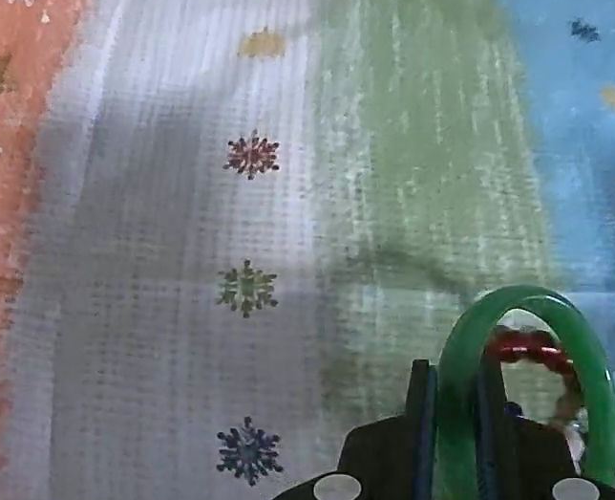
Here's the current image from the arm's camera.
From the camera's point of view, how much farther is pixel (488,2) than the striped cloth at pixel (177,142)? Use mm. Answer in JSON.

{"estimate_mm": 75}

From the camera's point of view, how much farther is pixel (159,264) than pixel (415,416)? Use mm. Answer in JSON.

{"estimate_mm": 114}

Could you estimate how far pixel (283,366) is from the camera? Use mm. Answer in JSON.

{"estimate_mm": 206}

